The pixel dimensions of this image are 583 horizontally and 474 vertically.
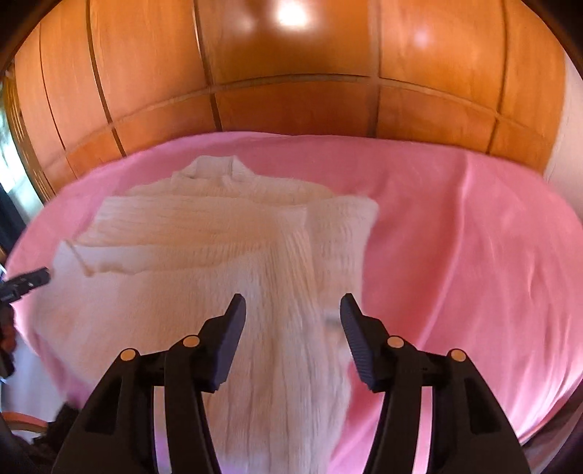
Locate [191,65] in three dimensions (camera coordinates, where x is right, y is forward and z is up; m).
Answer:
(-0.212, 0.338, 0.394)

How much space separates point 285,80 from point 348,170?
227 millimetres

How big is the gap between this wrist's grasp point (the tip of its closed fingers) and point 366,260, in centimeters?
14.0

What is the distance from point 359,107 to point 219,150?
0.31 metres

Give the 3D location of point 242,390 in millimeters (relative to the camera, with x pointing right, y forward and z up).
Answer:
(-39, 159, -125)

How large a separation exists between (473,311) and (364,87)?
41.9cm

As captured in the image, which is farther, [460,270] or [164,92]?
[164,92]

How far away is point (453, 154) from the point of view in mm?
355

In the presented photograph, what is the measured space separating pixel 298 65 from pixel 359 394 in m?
0.51

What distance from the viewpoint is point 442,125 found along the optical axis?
344mm

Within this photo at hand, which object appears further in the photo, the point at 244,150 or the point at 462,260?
the point at 244,150

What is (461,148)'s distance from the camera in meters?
0.36

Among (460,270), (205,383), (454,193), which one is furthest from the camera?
(454,193)

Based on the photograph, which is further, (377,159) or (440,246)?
(377,159)

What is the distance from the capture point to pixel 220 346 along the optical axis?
7.5cm

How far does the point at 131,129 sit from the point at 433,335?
0.77 meters

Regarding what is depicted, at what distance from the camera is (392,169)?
0.35 m

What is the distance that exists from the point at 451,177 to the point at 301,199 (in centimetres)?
29.1

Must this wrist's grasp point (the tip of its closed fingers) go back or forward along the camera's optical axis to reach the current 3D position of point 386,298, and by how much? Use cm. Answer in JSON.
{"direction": "forward", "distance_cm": 7.3}

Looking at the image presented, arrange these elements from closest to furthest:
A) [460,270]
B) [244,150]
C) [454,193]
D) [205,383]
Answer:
[205,383], [460,270], [454,193], [244,150]

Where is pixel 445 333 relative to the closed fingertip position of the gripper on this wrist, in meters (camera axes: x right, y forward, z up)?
(0.150, 0.032, -0.049)

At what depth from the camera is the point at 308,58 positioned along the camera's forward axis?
0.31 m

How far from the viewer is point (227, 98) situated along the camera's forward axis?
0.40m

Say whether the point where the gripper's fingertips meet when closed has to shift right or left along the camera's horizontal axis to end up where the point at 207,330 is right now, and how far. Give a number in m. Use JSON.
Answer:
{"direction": "left", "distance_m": 0.034}

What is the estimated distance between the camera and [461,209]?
0.838 feet

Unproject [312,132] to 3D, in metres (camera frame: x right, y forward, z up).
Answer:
(0.054, 0.434, 0.240)

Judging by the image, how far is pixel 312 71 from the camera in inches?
13.20
